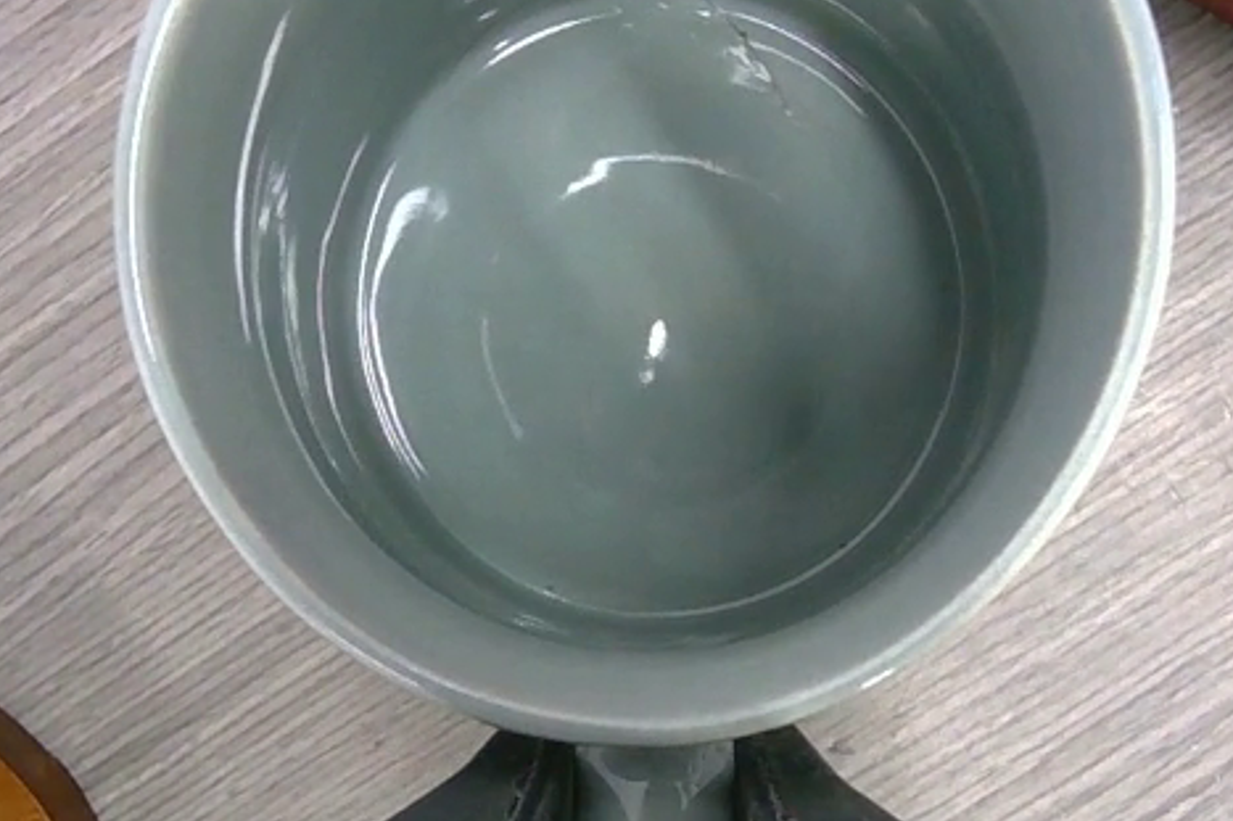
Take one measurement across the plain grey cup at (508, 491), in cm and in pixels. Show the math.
Physical size ≈ 7.6 cm
Edges: (199, 491), (1078, 491)
Size in pixels = 1078 - 199 = 879 px
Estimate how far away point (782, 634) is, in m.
0.105
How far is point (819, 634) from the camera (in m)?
0.103
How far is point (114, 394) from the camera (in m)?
0.195
